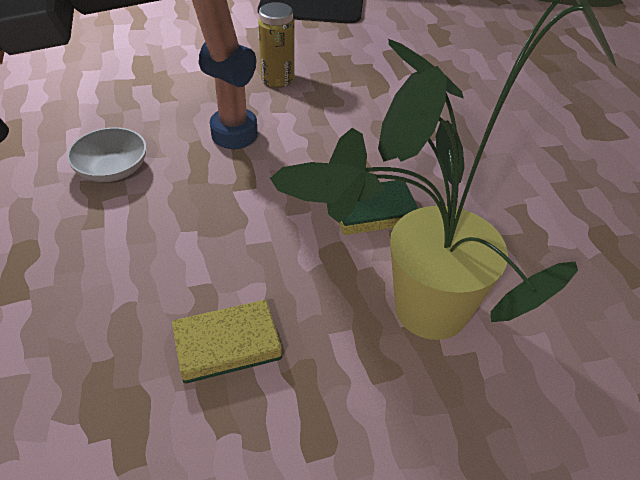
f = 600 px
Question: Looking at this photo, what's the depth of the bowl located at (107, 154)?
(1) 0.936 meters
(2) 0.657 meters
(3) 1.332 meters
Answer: (1)

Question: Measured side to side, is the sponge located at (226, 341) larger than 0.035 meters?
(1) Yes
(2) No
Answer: (1)

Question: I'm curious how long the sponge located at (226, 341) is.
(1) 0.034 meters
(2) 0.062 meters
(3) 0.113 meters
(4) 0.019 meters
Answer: (3)

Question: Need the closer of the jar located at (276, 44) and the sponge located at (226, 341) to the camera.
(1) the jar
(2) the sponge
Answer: (2)

